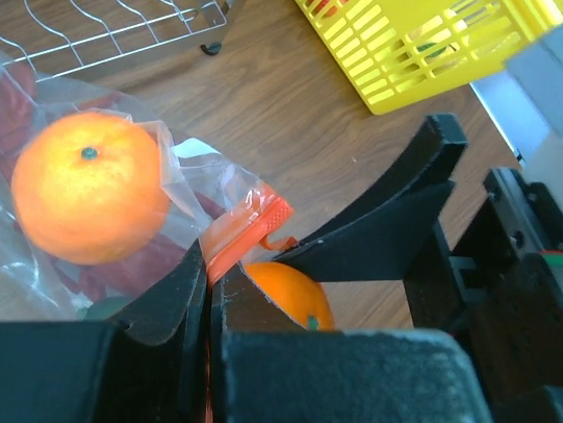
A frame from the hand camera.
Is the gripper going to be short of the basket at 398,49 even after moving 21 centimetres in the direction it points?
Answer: Yep
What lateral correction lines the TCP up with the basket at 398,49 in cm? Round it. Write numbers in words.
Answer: Right: eighteen centimetres
